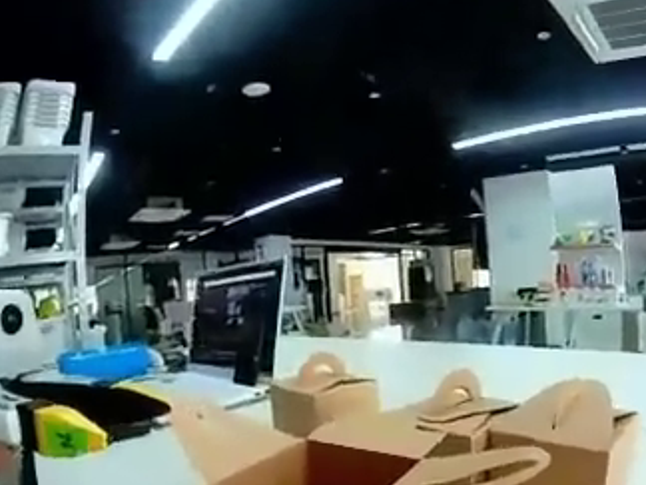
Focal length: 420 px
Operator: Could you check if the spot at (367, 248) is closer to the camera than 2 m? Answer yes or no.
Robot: no
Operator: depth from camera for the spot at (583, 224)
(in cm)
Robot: About 353.2 cm.
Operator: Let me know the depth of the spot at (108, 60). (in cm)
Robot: Its depth is about 249.5 cm.
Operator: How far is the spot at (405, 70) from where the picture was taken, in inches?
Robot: That's 119.9 in.
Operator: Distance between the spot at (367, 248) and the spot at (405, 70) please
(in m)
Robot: That's roughly 2.670 m.
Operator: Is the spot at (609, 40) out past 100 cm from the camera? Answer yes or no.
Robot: yes
